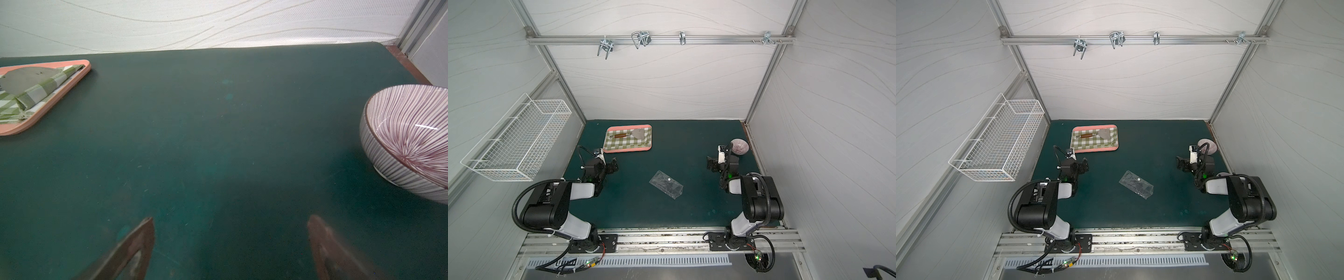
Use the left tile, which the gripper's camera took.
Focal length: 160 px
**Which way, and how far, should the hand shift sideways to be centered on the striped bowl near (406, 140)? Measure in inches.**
Right 8 inches

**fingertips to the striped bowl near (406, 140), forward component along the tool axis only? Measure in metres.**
0.09 metres

